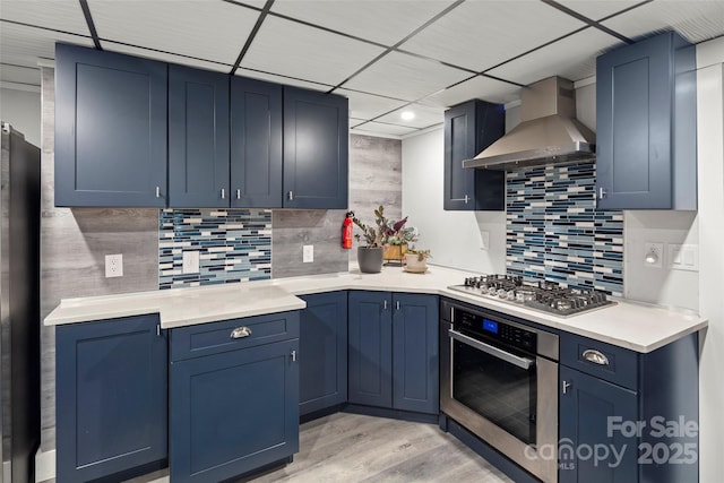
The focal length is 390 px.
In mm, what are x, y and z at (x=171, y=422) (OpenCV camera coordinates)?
(-903, 857, 1851)

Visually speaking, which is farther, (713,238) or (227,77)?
(227,77)

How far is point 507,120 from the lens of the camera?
114 inches

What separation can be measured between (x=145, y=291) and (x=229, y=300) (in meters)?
0.60

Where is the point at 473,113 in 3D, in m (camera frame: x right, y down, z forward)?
(0.80, -0.91, 2.79)

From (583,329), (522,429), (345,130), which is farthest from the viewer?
(345,130)

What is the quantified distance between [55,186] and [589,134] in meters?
2.90

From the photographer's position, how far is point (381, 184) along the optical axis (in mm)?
3863

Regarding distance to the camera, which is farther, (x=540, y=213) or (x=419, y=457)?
(x=540, y=213)

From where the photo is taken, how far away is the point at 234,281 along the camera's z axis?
2.73 metres

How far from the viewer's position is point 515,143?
2.41 m

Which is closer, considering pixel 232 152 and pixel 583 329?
pixel 583 329

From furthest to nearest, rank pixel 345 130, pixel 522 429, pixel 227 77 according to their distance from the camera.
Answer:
pixel 345 130, pixel 227 77, pixel 522 429

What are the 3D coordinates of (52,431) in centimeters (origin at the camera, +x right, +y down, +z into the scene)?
(-171, 105, 215)

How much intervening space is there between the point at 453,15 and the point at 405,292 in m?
1.60

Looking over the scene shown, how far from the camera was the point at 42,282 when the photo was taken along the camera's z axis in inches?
83.7

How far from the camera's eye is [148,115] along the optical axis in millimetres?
2170

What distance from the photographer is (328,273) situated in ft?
10.2

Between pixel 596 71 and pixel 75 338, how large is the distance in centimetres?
293

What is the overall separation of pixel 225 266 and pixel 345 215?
1033mm

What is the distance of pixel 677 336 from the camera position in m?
1.66

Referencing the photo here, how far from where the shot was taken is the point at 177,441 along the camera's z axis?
1.86m

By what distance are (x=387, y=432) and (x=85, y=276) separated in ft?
6.76
